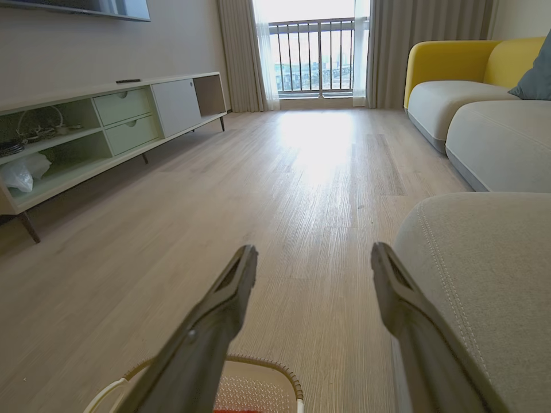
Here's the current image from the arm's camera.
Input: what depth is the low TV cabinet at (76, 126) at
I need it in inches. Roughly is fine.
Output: The depth is 56 inches.
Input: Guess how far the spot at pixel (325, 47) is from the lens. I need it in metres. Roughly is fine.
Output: That's 3.25 metres.
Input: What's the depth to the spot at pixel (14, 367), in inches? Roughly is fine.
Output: 28 inches or so.
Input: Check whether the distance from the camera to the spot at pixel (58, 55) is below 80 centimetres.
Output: Nope
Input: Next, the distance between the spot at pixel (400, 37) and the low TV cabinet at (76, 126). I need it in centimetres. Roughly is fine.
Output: My estimate is 302 centimetres.
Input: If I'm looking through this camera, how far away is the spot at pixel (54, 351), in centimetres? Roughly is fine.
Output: Around 74 centimetres.
